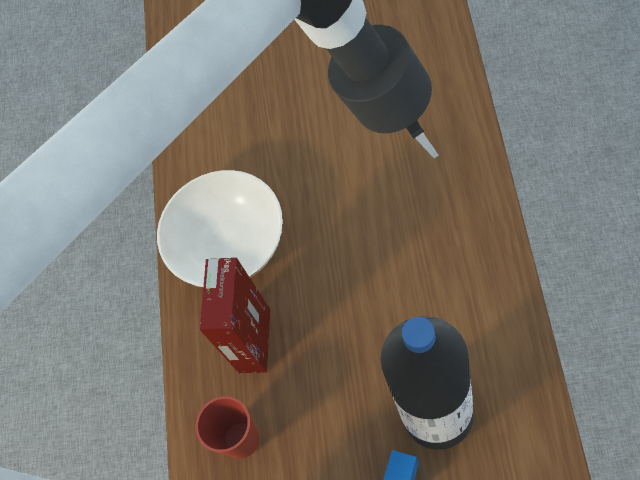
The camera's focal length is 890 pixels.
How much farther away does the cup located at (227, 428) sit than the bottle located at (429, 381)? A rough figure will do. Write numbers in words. twenty-seven centimetres
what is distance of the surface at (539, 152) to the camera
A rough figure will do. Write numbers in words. two hundred twenty-four centimetres
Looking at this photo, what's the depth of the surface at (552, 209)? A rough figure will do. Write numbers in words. two hundred seventeen centimetres
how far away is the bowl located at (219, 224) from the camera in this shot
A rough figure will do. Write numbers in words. one hundred twenty-seven centimetres
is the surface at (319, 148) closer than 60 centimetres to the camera no
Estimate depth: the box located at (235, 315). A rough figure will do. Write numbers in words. one hundred three centimetres
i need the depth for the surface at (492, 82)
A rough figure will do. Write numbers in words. two hundred thirty-five centimetres
